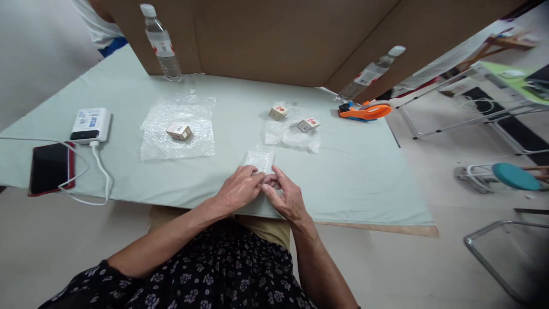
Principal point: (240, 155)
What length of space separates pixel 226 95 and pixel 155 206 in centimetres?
58.0

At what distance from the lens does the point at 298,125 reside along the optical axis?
47.5 cm

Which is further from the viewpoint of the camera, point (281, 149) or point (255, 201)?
point (281, 149)

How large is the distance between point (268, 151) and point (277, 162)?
0.052 m

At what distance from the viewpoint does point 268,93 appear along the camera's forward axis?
0.559 metres

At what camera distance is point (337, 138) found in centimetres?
47.1

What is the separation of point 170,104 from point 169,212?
1.551 ft

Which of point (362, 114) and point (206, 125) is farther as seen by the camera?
point (362, 114)

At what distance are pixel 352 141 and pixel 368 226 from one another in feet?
1.115

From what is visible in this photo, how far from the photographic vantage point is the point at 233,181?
0.267 meters

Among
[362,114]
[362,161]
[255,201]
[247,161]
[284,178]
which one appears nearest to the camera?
[284,178]

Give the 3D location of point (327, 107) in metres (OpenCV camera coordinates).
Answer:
(0.359, -0.259, 0.555)

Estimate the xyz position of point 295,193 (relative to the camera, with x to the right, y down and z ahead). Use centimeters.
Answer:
(10.7, 9.7, 26.2)

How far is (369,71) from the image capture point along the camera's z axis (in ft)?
1.467

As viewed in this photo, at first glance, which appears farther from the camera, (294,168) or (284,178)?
(294,168)

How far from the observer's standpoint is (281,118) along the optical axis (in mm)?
491

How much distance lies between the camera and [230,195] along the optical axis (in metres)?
0.244

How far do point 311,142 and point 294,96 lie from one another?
300mm

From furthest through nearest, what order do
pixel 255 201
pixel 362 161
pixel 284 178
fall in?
pixel 362 161
pixel 255 201
pixel 284 178

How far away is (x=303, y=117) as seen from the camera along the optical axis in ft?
1.644

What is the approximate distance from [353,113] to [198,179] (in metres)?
0.630

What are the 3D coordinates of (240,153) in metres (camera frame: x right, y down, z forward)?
(0.001, -0.008, 0.405)

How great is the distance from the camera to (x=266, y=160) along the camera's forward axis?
15.23 inches
